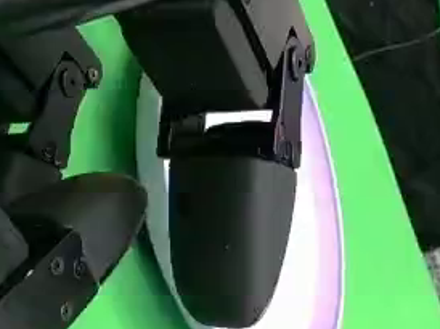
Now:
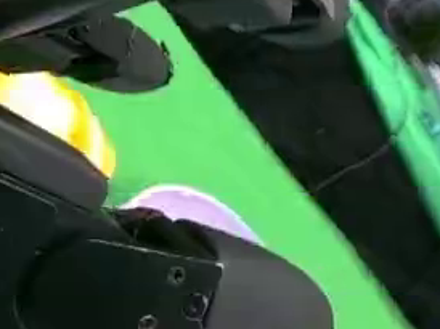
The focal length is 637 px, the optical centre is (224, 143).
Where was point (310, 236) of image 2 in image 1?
[345, 92]
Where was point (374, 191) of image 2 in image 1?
[407, 77]
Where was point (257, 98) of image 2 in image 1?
out of view
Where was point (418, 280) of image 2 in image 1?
[422, 172]
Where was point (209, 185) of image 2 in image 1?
hidden
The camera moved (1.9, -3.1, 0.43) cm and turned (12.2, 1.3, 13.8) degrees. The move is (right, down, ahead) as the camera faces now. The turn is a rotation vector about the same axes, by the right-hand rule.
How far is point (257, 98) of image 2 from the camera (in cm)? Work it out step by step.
Match in image 1: out of view, so can't triangulate
Depth ≈ 92.0 cm
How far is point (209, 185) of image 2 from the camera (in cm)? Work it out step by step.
Match in image 1: hidden, so can't triangulate
Depth ≈ 42.3 cm
